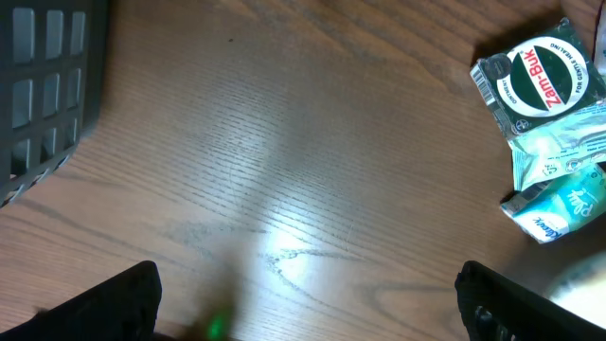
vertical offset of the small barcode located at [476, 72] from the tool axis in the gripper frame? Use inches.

up by 1.5 in

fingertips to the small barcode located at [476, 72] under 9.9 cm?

nope

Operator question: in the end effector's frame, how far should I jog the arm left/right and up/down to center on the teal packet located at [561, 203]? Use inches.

right by 8.4 in / down by 2.5 in

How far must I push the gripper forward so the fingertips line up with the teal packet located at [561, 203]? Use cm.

14.5 cm

